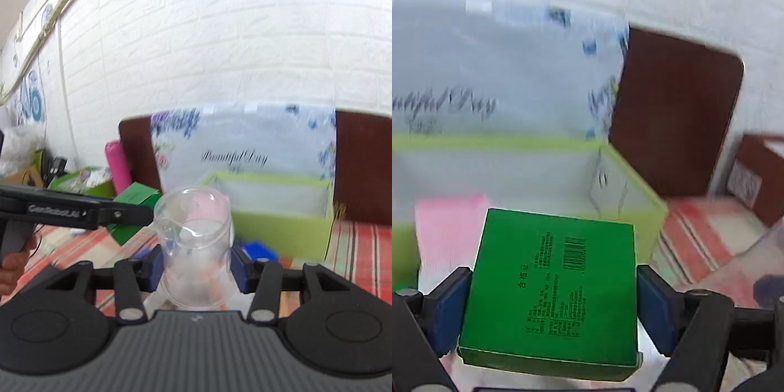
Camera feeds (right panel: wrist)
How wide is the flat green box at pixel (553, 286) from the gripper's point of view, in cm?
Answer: 5.4cm
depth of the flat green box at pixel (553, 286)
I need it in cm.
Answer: 13.1cm
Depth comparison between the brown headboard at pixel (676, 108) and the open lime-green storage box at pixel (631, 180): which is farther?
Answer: the brown headboard
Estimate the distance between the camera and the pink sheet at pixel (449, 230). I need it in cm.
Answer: 31.5cm
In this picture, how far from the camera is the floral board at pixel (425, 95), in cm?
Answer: 44.4cm
